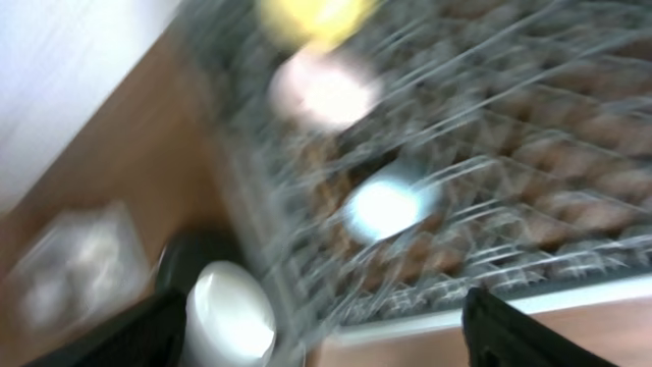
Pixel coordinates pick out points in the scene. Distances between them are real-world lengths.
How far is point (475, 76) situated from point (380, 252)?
0.233m

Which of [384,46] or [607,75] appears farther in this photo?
[384,46]

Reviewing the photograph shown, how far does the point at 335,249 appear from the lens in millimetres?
456

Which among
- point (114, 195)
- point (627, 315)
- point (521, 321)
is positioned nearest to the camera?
point (521, 321)

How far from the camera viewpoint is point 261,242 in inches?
20.16

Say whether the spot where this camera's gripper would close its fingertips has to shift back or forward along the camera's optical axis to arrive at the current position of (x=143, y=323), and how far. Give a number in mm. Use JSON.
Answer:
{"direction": "back", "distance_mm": 22}

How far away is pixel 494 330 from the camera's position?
0.077 meters

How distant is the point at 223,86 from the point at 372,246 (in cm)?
34.3

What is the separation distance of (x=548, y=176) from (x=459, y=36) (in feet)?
0.561

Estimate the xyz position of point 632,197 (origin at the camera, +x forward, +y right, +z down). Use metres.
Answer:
(0.300, 0.283, 0.013)

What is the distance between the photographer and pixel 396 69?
38.2cm

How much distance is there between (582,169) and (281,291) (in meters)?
0.420

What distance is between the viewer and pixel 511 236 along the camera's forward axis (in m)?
0.350

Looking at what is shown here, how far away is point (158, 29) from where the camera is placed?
1.848 feet

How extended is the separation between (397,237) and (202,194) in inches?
14.23

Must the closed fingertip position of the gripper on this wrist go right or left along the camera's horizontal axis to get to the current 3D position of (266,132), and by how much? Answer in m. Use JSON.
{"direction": "left", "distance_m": 0.083}

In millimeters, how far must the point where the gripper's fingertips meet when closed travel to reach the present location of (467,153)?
316

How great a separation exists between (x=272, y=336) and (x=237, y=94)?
394 millimetres

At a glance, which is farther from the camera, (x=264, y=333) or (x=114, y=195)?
(x=114, y=195)

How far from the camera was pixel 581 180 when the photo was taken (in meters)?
0.317

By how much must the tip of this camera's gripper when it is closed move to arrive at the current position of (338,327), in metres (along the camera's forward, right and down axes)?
(0.365, 0.022, 0.167)

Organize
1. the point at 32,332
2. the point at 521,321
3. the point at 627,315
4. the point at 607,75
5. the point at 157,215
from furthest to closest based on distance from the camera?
the point at 32,332 → the point at 157,215 → the point at 627,315 → the point at 607,75 → the point at 521,321

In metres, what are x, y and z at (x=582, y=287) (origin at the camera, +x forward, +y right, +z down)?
(0.319, 0.252, 0.102)

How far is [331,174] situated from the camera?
440mm

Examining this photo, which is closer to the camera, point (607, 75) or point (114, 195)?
point (607, 75)

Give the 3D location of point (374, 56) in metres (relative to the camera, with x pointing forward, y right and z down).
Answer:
(0.392, 0.061, -0.150)

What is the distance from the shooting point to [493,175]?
352 mm
